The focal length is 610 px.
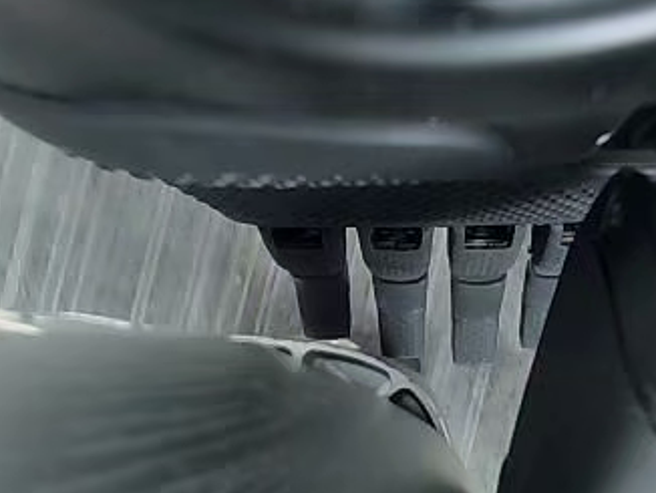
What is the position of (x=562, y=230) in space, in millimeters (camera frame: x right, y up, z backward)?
(52, 4, -132)

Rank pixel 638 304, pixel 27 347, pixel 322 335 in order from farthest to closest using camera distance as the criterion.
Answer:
pixel 322 335 → pixel 27 347 → pixel 638 304

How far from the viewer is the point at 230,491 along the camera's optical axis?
0.073 metres

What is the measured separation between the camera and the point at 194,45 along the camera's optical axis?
0.058 meters

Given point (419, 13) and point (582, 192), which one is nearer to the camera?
point (419, 13)

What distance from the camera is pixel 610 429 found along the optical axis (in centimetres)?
5.4

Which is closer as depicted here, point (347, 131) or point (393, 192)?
point (347, 131)

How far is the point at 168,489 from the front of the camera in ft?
0.231

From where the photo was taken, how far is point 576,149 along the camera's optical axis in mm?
62

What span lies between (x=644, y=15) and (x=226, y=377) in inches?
2.88

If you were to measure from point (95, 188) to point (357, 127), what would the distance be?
1.853ft

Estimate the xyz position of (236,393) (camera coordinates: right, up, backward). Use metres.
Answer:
(-0.013, -0.022, -0.092)

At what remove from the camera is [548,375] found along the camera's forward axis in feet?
0.220

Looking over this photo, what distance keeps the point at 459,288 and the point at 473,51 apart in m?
0.118

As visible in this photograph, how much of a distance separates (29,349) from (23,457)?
0.067 feet

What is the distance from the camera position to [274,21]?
0.055m

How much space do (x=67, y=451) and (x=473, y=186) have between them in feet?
0.209

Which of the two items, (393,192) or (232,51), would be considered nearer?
(232,51)

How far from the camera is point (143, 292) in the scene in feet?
1.914

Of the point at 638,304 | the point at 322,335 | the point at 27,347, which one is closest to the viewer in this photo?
the point at 638,304

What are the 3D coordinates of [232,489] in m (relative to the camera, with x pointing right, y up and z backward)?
(-0.011, -0.029, -0.074)

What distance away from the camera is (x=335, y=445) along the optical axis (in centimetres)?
9.1

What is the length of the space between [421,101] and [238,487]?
0.164 feet
